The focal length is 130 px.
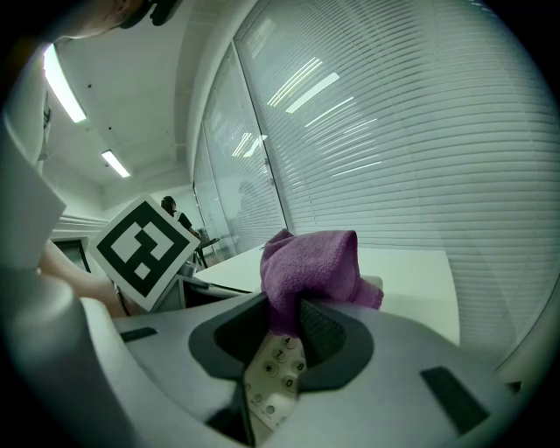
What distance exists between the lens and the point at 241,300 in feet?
0.269

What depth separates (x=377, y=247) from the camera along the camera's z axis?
0.376m

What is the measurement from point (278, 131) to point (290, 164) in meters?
0.175

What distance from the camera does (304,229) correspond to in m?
0.618

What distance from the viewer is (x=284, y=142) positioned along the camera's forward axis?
54.2 centimetres

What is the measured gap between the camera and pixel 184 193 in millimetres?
3613

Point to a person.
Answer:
(167, 207)

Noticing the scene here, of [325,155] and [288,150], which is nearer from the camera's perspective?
[325,155]

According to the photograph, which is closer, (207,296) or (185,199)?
(207,296)

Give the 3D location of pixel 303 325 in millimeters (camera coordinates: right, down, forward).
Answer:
(16, 72, 80)

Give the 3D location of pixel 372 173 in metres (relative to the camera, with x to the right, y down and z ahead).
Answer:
(0.270, -0.153, 0.330)

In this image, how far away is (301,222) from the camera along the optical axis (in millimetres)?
625

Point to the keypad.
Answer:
(276, 376)

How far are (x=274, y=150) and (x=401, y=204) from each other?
578 mm

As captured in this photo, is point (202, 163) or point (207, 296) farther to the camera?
point (202, 163)

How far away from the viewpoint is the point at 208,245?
1934 mm

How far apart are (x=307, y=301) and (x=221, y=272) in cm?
54.1

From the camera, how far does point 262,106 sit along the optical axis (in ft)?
1.842

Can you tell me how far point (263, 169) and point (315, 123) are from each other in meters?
0.369
